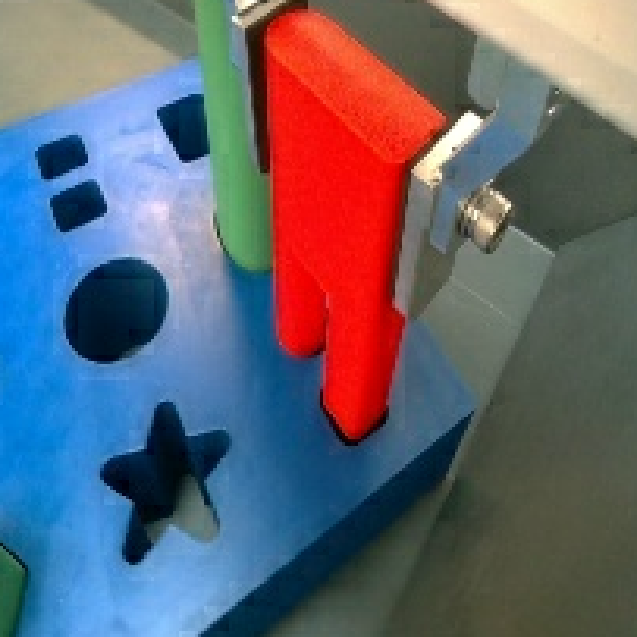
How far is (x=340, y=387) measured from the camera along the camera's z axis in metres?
0.17

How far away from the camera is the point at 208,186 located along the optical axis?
9.69 inches

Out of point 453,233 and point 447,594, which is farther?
point 447,594

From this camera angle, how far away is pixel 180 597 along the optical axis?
15.7 centimetres

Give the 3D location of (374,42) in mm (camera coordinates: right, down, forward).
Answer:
(37, -135, 316)

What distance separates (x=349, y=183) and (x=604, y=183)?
216 millimetres

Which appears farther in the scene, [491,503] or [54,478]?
[491,503]

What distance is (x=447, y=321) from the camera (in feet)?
0.91

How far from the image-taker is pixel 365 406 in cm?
16.4

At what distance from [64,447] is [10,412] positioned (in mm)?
25

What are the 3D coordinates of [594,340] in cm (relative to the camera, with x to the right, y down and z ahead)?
(13.2, 0.8, 23.2)

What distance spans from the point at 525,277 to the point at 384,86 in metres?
0.21

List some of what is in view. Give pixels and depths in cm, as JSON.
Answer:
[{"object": "peg", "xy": [337, 233], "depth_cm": 13.2}]

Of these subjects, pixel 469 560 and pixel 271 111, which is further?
pixel 469 560

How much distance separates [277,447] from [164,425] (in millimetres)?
48

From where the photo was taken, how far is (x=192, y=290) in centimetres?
21.6

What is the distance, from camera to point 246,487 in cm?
17.5

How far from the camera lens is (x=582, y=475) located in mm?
188
